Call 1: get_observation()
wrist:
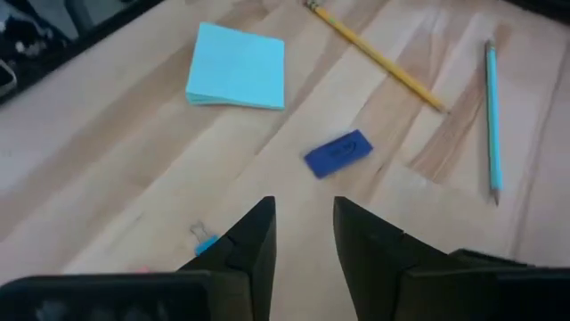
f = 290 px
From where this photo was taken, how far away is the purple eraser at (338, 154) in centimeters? ~22.7cm
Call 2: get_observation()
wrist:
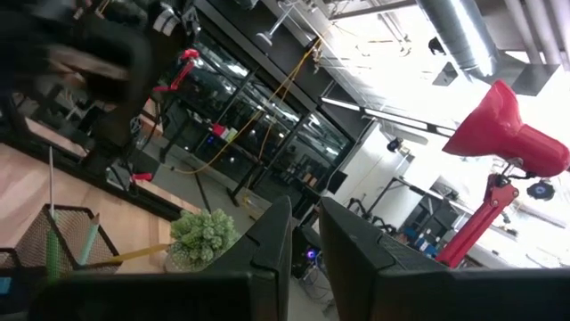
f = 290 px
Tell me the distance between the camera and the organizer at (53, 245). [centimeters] ~30.7cm
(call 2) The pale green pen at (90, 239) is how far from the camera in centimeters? ~32.8cm
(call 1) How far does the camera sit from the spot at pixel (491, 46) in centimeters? ~30.5cm
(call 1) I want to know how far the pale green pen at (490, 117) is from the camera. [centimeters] ~25.7cm
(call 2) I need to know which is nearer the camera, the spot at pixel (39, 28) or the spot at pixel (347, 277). the spot at pixel (347, 277)
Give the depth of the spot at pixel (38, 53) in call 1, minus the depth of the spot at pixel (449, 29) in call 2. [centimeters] -182.5cm
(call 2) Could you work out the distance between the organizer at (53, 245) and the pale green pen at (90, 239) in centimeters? ~3.3cm
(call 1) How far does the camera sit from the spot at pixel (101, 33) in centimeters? ~27.0cm
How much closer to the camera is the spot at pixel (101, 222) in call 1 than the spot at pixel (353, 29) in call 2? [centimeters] 359.8cm
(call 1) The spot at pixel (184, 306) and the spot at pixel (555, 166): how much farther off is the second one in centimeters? ~20.1cm
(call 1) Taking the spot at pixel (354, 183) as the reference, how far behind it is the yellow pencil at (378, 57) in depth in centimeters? ~6.8cm
